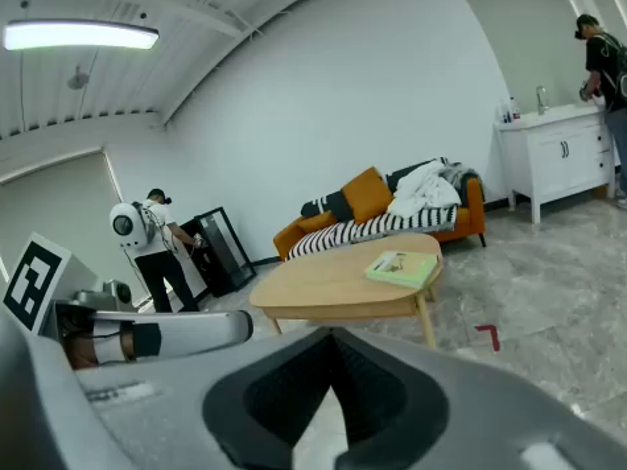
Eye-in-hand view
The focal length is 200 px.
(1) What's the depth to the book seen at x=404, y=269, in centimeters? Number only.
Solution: 66.7
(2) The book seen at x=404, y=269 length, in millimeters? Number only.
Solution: 260
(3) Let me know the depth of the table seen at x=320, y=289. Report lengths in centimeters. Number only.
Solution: 82.4
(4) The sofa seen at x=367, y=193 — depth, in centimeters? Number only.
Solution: 169.5
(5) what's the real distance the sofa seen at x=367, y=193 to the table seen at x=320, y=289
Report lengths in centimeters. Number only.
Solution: 110.0
